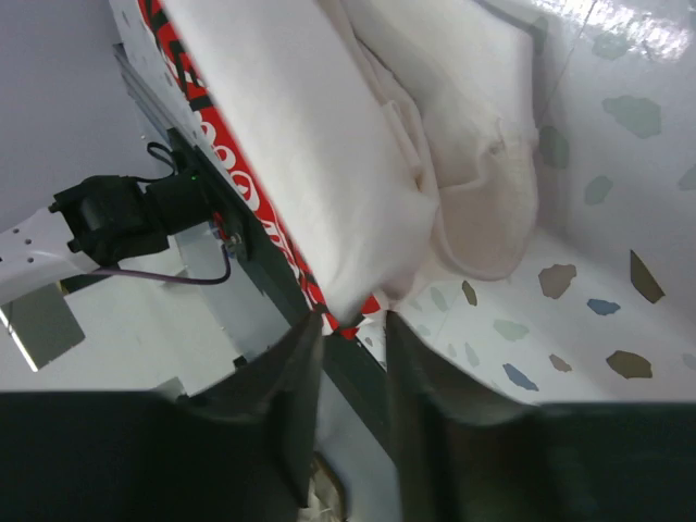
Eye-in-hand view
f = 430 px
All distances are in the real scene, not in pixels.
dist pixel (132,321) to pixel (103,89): 2.357 m.
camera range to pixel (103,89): 0.641 m.
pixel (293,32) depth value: 0.137 m.
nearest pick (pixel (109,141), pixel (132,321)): Pixel (109,141).
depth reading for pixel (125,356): 2.534 m.
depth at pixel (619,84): 0.117 m.
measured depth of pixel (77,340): 1.095 m.
